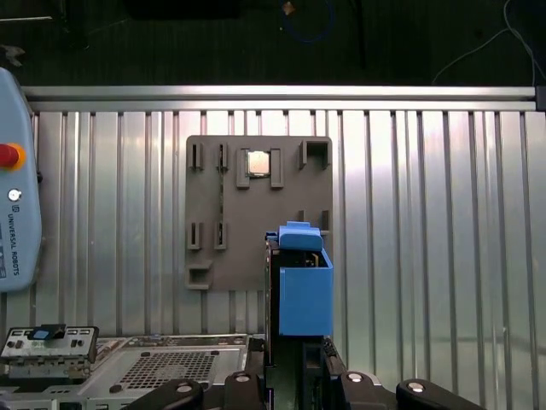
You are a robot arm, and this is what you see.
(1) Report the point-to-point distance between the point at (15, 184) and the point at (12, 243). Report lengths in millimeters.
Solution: Just about 77 mm.
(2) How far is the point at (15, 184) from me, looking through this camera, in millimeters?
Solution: Maybe 432 mm.
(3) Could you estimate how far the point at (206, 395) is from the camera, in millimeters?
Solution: Its depth is about 107 mm.
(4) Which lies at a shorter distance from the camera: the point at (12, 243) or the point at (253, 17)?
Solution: The point at (12, 243) is nearer the lens.
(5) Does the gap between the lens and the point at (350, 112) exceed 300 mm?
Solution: Yes.
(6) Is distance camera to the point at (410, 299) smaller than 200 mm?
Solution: No.
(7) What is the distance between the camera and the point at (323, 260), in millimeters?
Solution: That's 138 mm.
